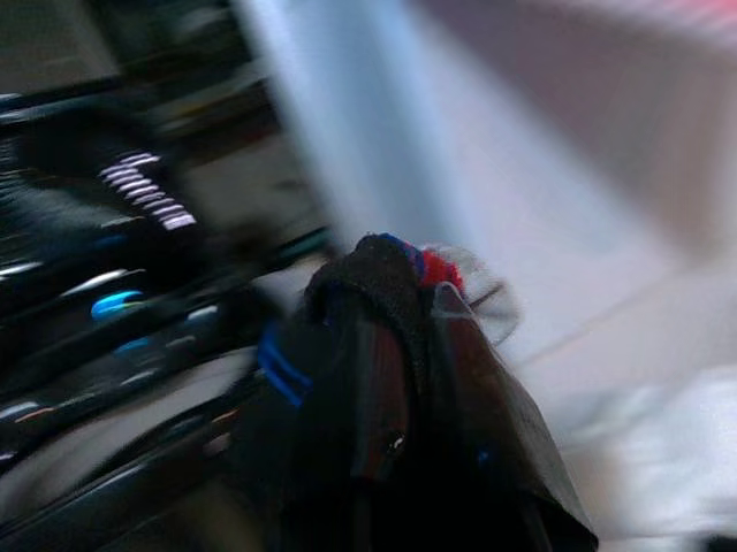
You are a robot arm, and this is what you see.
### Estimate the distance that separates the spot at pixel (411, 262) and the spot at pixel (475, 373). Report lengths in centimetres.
3.8 centimetres.

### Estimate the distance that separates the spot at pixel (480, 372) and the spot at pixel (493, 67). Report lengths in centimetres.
24.8 centimetres.

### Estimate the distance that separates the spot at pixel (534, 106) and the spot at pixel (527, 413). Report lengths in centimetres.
25.6 centimetres.

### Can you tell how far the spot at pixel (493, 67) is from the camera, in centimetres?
26.9 centimetres.

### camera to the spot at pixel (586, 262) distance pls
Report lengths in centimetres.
30.2 centimetres.

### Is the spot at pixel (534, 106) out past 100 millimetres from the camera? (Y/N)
Y.

